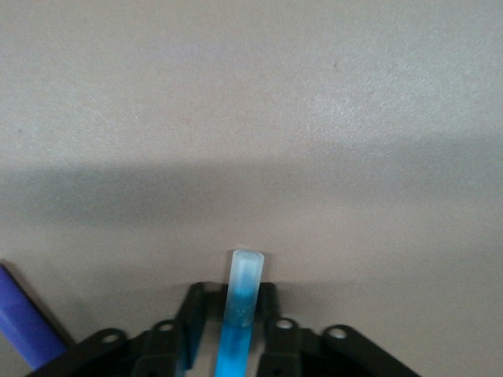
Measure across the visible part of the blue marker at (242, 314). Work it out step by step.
Physical size ≈ 1.4 cm
Endpoints: (225, 312), (253, 316)
Apparent size = √((253 - 225)² + (316 - 312)²) = 28 px
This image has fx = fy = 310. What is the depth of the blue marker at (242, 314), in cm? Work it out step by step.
Distance from the camera = focal length × physical size / apparent size = 310 × 1.4 / 28 = 15.5 cm
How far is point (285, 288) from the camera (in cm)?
15.5
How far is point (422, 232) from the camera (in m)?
0.151
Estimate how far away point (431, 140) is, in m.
0.145
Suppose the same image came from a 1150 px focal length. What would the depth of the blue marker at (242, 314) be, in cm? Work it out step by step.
Distance from the camera = focal length × physical size / apparent size = 1150 × 1.4 / 28 = 57.5 cm
